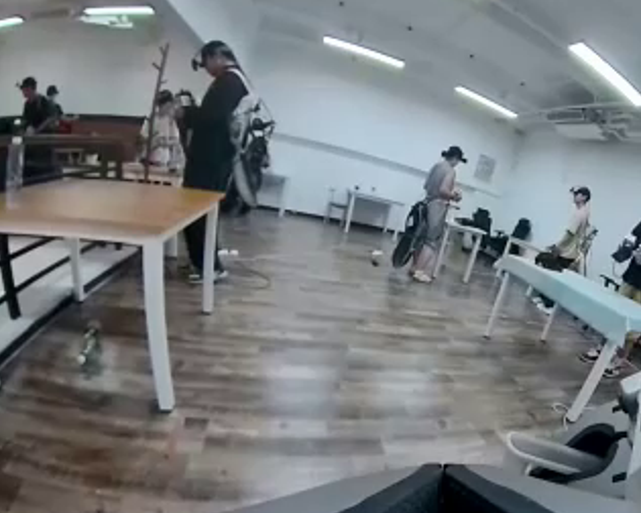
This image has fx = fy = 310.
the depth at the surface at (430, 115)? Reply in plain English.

I'd say 18.2 feet.

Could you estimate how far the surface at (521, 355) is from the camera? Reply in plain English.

Somewhere near 6.7 feet.

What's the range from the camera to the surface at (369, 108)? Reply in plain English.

I'd say 18.5 feet.

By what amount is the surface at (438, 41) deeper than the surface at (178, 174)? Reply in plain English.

About 3.9 feet further away.

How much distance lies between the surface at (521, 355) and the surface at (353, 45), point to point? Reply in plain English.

I get 14.9 feet.

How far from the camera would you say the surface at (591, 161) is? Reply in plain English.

Roughly 12.2 feet.

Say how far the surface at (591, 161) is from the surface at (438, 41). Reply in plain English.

It's about 10.2 feet.

